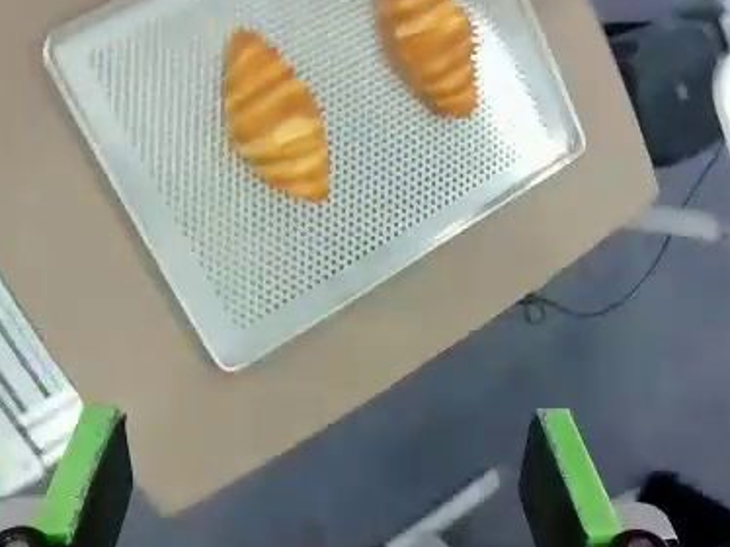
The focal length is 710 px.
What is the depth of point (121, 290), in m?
0.547
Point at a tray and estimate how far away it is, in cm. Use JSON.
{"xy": [256, 262], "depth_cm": 57.9}
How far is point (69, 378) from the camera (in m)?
0.539
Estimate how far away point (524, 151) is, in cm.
65.1
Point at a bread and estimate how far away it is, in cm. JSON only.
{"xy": [274, 122], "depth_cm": 52.4}
